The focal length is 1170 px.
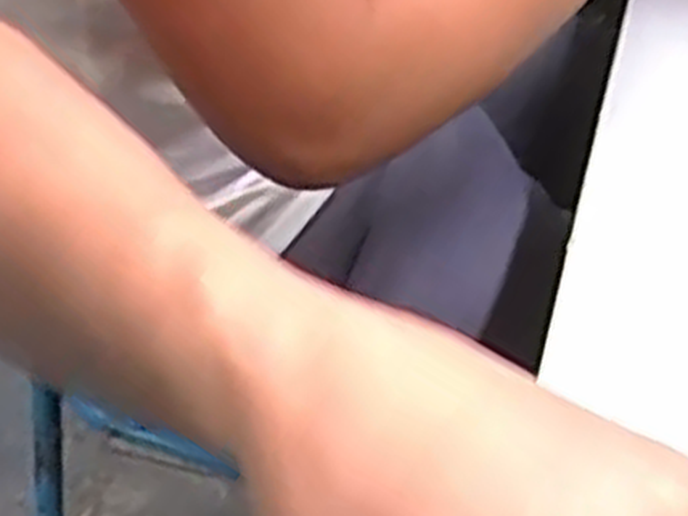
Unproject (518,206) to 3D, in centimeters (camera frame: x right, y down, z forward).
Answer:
(11.3, -3.4, 75.0)

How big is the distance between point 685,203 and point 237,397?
2.255 feet

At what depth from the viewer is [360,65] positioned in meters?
0.474

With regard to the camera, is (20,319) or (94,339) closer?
(94,339)

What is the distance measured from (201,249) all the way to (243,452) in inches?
2.90

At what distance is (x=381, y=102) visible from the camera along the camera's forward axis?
478mm

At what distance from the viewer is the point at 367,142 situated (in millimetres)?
489

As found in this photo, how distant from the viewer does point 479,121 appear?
31.99 inches

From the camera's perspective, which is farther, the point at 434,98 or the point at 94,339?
the point at 434,98

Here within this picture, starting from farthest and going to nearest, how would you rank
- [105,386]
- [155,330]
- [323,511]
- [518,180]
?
1. [518,180]
2. [105,386]
3. [155,330]
4. [323,511]

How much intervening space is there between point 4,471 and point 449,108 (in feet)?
3.435

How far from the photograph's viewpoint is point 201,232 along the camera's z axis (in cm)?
32.3

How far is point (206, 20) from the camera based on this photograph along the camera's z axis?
0.471 metres

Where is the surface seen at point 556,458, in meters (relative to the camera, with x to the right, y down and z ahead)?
(0.041, 0.039, 0.221)

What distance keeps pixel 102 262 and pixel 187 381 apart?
54 mm

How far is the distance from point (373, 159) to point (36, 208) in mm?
189

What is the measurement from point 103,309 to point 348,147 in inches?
8.10

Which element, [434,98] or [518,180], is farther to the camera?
[518,180]

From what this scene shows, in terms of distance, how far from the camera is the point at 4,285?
34.1 centimetres

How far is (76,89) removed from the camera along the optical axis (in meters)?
0.394

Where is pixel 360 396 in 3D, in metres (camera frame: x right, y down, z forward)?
(0.004, 0.029, 0.241)

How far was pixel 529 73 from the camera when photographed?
100.0 centimetres

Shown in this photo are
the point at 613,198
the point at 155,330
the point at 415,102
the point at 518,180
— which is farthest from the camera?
the point at 613,198
